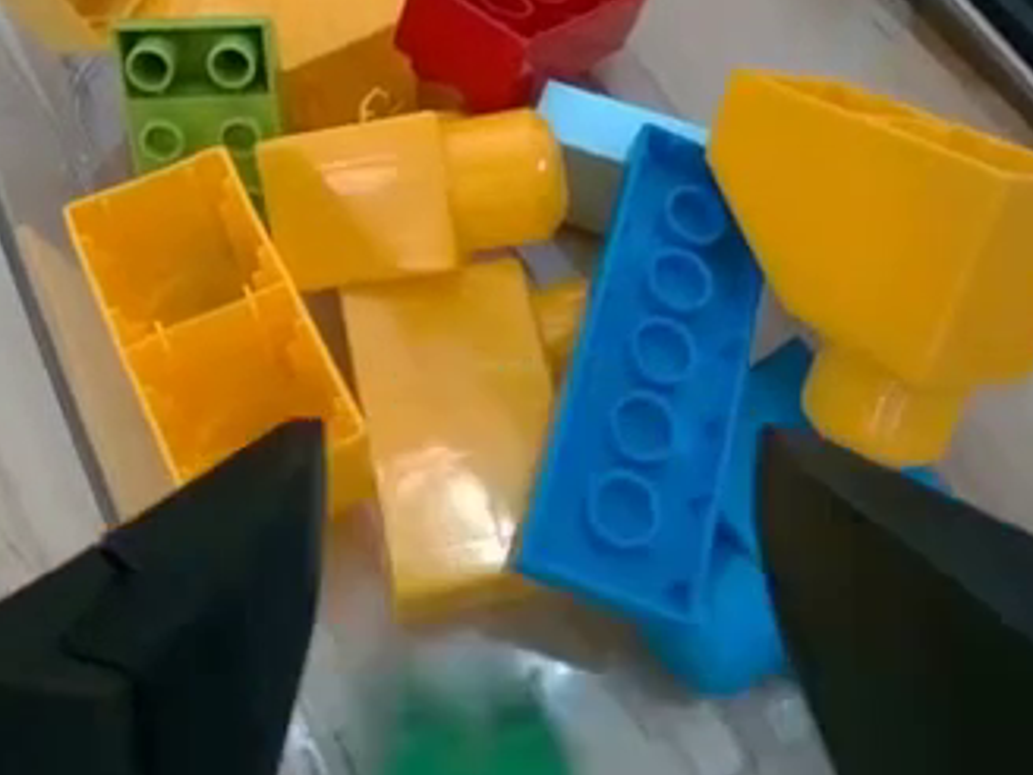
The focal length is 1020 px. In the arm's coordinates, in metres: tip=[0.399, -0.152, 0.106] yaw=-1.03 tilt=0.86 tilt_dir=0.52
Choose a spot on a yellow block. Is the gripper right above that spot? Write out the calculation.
Yellow block: at (442, 329)
Where the gripper would land: (484, 648)
Gap right in the picture ≈ -0.009 m
Gap up in the picture ≈ 0.055 m
Picture right, in the arm's axes = (cos(yaw), sin(yaw)) = (cos(-1.03), sin(-1.03)) = (0.515, -0.857)
Picture up, in the arm's axes = (-sin(yaw), cos(yaw)) = (0.857, 0.515)
Move = gap right * picture right + gap up * picture up = -0.009 * (0.515, -0.857) + 0.055 * (0.857, 0.515) = (0.042, 0.036) m
Target = tip + move = (0.399, -0.152) + (0.042, 0.036) = (0.441, -0.116) m
Length of the move = sqrt(0.042^2 + 0.036^2) = 0.055 m
Lined up (within 0.02 m)? 0.055 >= 0.02, so no
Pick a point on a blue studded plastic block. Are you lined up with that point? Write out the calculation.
Blue studded plastic block: at (625, 499)
Where the gripper would land: (484, 648)
Gap right in the picture ≈ 0.023 m
Gap up in the picture ≈ 0.017 m
Picture right, in the arm's axes = (cos(yaw), sin(yaw)) = (cos(-1.03), sin(-1.03)) = (0.515, -0.857)
Picture up, in the arm's axes = (-sin(yaw), cos(yaw)) = (0.857, 0.515)
Move = gap right * picture right + gap up * picture up = 0.023 * (0.515, -0.857) + 0.017 * (0.857, 0.515) = (0.026, -0.011) m
Target = tip + move = (0.399, -0.152) + (0.026, -0.011) = (0.425, -0.163) m
Length of the move = sqrt(0.026^2 + (-0.011)^2) = 0.028 m
Lined up (within 0.02 m)? 0.028 >= 0.02, so no
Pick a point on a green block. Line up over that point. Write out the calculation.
Green block: at (184, 124)
Where the gripper would land: (484, 648)
Gap right in the picture ≈ -0.063 m
Gap up in the picture ≈ 0.096 m
Picture right, in the arm's axes = (cos(yaw), sin(yaw)) = (cos(-1.03), sin(-1.03)) = (0.515, -0.857)
Picture up, in the arm's axes = (-sin(yaw), cos(yaw)) = (0.857, 0.515)
Move = gap right * picture right + gap up * picture up = -0.063 * (0.515, -0.857) + 0.096 * (0.857, 0.515) = (0.050, 0.103) m
Target = tip + move = (0.399, -0.152) + (0.050, 0.103) = (0.449, -0.049) m
Length of the move = sqrt(0.050^2 + 0.103^2) = 0.114 m
Already lined up (within 0.02 m)? 0.114 >= 0.02, so no
